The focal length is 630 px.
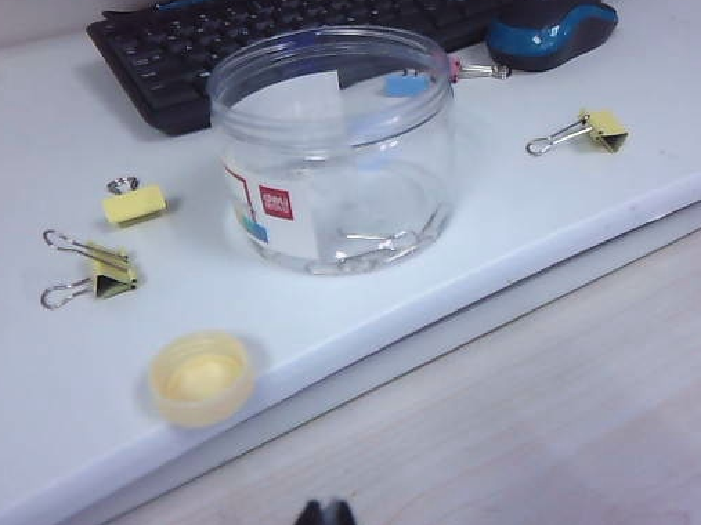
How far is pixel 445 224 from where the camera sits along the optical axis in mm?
277

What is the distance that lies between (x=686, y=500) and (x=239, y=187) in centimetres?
20.6

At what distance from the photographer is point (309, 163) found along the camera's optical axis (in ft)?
0.750

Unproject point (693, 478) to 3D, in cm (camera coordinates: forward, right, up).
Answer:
(23.0, 13.0, -8.2)

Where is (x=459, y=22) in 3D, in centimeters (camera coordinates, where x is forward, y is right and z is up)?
(42.4, 7.4, 16.3)

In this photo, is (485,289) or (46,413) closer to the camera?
(46,413)

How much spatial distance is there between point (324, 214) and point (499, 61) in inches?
8.66

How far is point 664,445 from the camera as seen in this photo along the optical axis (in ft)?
0.795

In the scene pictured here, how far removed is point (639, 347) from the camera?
0.282 metres

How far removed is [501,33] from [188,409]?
0.994 ft

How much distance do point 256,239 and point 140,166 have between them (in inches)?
4.70

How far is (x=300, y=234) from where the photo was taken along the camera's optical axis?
248 mm

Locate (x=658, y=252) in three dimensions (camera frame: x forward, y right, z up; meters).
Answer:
(0.326, 0.165, 0.006)

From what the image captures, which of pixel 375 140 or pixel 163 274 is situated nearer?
pixel 375 140

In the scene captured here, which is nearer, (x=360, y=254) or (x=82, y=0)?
(x=360, y=254)

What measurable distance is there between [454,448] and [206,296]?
118 millimetres

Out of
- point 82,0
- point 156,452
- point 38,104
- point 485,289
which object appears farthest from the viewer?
point 82,0

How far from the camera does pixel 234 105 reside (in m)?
0.261

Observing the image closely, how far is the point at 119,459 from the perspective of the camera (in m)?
0.203

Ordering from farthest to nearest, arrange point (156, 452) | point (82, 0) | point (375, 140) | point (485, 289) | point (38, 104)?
point (82, 0) → point (38, 104) → point (485, 289) → point (375, 140) → point (156, 452)

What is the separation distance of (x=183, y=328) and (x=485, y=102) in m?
0.223

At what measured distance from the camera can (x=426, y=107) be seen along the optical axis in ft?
0.771

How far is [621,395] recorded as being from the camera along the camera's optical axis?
0.263 meters
